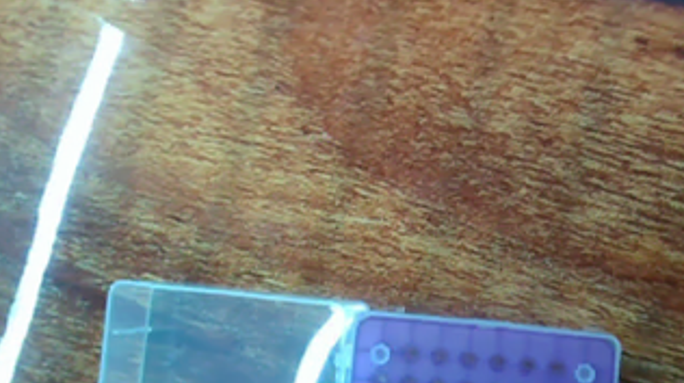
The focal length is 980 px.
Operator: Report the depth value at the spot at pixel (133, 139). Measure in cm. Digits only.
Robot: 37.1
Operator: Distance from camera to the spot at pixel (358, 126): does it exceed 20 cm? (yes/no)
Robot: Yes
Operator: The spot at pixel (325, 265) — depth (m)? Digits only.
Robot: 0.353
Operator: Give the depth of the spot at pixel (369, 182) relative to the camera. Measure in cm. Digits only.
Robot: 35.2
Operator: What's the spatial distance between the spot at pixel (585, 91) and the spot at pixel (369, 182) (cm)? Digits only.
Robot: 8.4
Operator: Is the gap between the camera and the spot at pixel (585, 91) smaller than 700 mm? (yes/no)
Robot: Yes
